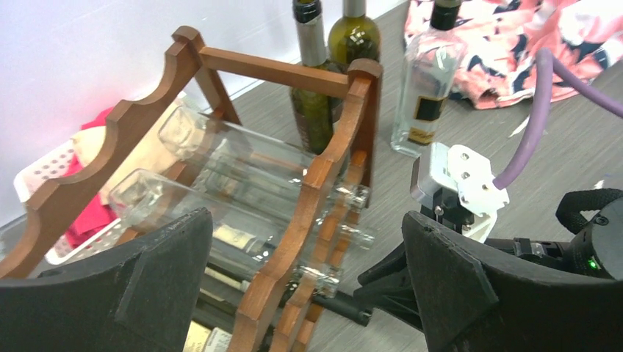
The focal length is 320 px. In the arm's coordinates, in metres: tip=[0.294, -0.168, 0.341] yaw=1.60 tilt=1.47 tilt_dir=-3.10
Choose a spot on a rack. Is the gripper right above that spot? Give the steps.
Rack: at (195, 61)
Going straight down, the gripper lands at: (339, 328)
Offset right in the image ~ -0.139 m
Offset up in the image ~ 0.241 m
Image right, in the arm's axes = (cos(yaw), sin(yaw)) = (cos(1.60), sin(1.60)) = (-0.029, 1.000)
Image up, in the arm's axes = (-sin(yaw), cos(yaw)) = (-1.000, -0.029)
Move = offset right * image right + offset up * image up = -0.139 * (-0.029, 1.000) + 0.241 * (-1.000, -0.029) = (-0.237, -0.146) m
New position = tip + move = (0.294, -0.168) + (-0.237, -0.146) = (0.057, -0.314) m
Length of the move = sqrt((-0.237)**2 + (-0.146)**2) = 0.278 m
Lined up (within 0.02 m)? 0.278 >= 0.02, so no
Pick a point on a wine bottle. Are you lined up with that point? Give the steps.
Wine bottle: at (317, 108)
Going straight down, the gripper lands at: (339, 328)
Offset right in the image ~ -0.008 m
Offset up in the image ~ 0.217 m
Image right, in the arm's axes = (cos(yaw), sin(yaw)) = (cos(1.60), sin(1.60)) = (-0.029, 1.000)
Image up, in the arm's axes = (-sin(yaw), cos(yaw)) = (-1.000, -0.029)
Move = offset right * image right + offset up * image up = -0.008 * (-0.029, 1.000) + 0.217 * (-1.000, -0.029) = (-0.217, -0.014) m
New position = tip + move = (0.294, -0.168) + (-0.217, -0.014) = (0.077, -0.182) m
Length of the move = sqrt((-0.217)**2 + (-0.014)**2) = 0.217 m
Lined up (within 0.02 m)? 0.217 >= 0.02, so no
